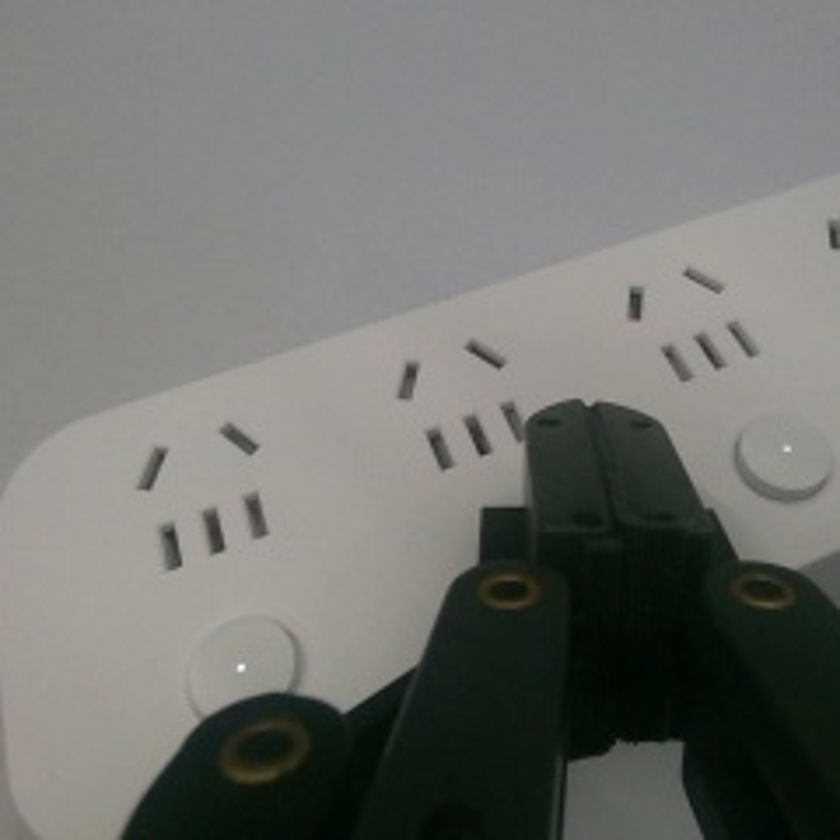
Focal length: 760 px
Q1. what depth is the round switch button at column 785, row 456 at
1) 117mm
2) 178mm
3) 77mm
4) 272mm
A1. 1) 117mm

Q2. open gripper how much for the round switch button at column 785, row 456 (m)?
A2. 0.015m

